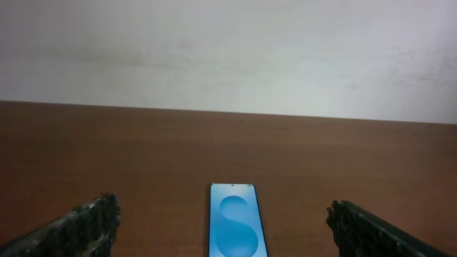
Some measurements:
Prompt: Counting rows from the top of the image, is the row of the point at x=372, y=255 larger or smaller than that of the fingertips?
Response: Larger.

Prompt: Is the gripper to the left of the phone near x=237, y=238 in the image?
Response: Yes.

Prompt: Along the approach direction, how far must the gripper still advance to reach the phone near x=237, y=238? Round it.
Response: 0.14 m.

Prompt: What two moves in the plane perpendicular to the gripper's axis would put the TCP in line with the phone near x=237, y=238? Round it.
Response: Right 0.01 m / down 0.19 m.

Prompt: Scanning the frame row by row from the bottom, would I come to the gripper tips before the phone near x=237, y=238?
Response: No.

